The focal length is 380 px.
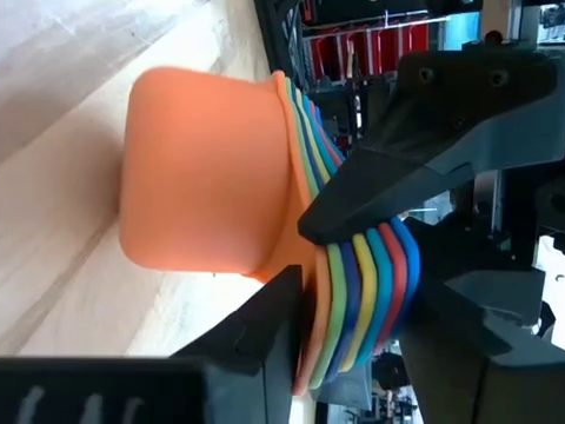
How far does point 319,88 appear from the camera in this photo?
459mm

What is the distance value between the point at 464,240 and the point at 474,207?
0.059 ft

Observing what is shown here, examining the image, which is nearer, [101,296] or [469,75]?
[469,75]

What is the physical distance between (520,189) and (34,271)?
17.4cm

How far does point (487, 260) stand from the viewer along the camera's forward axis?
0.127 metres

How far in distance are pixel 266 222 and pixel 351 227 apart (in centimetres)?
4.1

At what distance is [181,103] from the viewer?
0.122 meters

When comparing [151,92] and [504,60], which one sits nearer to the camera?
[504,60]

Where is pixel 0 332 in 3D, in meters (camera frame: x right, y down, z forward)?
(-0.084, 0.036, 0.118)

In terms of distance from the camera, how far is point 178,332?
8.37 inches

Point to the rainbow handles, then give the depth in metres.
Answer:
(358, 278), 0.087 metres

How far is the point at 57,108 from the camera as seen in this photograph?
0.143m

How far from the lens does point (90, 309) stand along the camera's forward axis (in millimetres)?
152

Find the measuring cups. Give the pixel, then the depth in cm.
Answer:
(205, 177), 12.2 cm

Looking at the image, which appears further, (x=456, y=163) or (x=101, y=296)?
(x=101, y=296)

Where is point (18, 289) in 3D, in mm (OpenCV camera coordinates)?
(-83, 24, 124)

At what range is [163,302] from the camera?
200mm

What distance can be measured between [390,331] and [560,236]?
98mm

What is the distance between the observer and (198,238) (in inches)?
5.04
